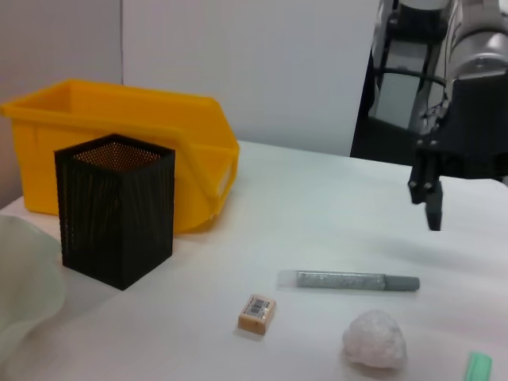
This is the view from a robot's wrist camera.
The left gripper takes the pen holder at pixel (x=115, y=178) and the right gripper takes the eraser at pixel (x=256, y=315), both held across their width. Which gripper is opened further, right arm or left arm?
left arm
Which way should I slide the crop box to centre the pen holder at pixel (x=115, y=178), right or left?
left
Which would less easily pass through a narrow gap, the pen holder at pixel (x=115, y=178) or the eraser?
the pen holder
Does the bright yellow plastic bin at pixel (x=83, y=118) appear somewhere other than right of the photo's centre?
yes
